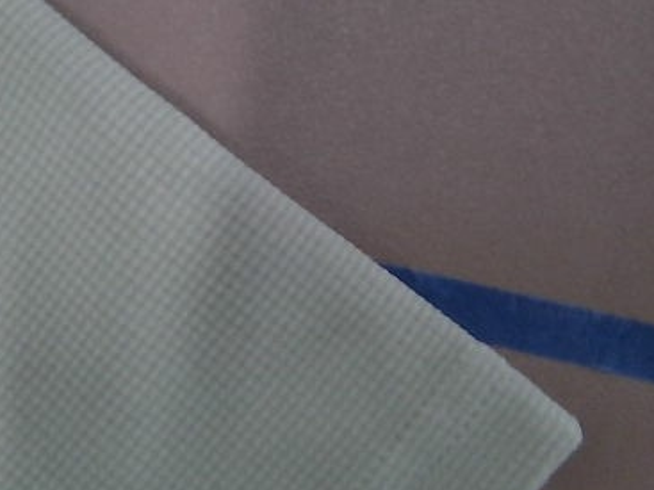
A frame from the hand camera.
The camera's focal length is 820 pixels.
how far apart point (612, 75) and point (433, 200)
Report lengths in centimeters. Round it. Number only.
4

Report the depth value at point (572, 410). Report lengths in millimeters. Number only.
152

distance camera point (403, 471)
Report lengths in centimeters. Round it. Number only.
15

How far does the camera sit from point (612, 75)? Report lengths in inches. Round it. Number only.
6

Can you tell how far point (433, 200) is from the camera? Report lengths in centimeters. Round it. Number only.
15

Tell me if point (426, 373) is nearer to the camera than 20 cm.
yep

